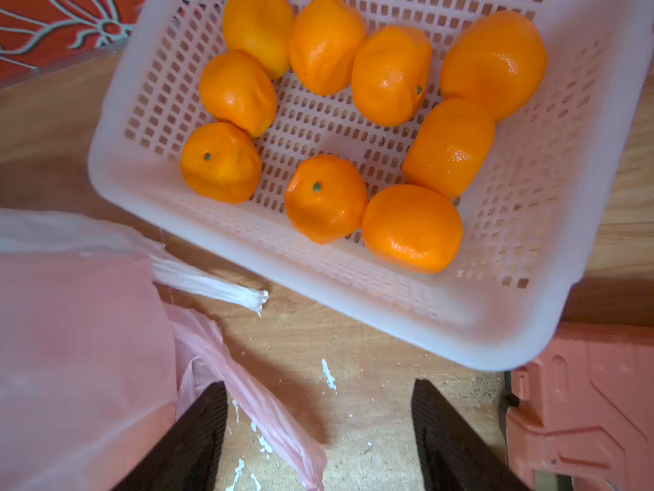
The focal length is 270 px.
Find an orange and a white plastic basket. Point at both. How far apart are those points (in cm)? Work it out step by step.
Orange: pixel (496, 60), depth ≈ 20.3 cm
White plastic basket: pixel (480, 312), depth ≈ 18.2 cm
Gap in the image plane ≈ 17.1 cm
Depth gap = 20.3 - 18.2 = 2.1 cm
Total distance = √(gap in the image plane² + depth gap²) = √(17.1² + 2.1²) = 17.2 cm
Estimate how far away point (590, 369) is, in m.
0.185
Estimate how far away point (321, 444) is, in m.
0.263
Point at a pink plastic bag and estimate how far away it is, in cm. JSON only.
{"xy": [25, 438], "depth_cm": 15.9}
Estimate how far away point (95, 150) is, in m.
0.228
